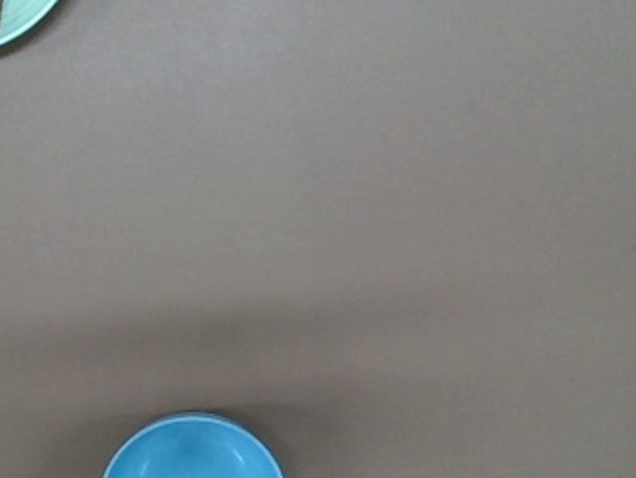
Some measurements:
1. Find out if the point at (560, 272) is farther than 31 centimetres from the camera
yes
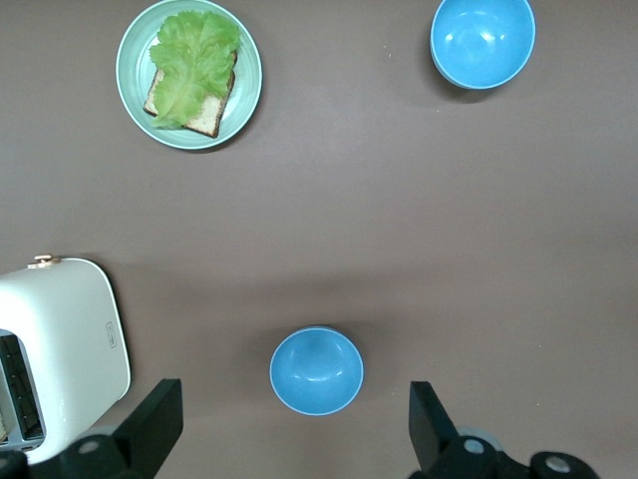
2. Find out if the point at (157, 138) is farther than 86 centimetres from the camera
no
